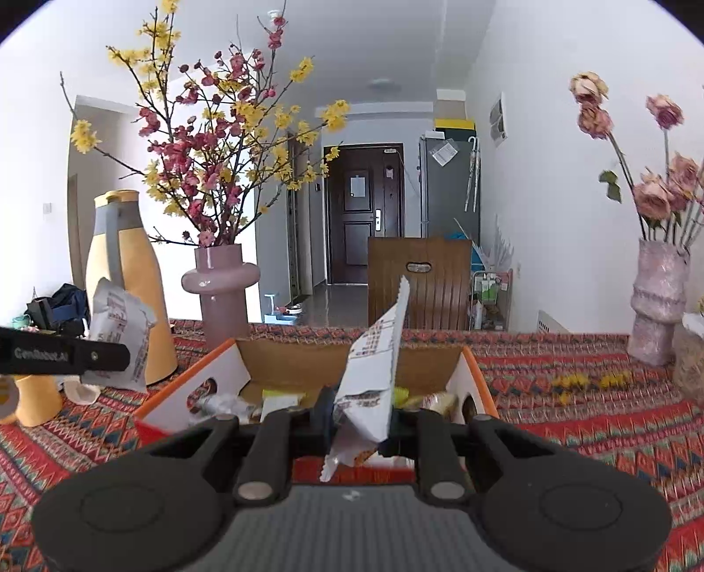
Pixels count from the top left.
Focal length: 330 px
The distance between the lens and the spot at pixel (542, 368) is 0.476 meters.
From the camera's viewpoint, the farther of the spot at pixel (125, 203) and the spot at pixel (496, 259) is the spot at pixel (496, 259).
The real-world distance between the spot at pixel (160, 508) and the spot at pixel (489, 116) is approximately 2.810 meters.
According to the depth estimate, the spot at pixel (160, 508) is 0.044 meters from the camera.
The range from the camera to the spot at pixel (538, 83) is 1.087 meters.
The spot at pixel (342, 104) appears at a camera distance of 0.342 meters.
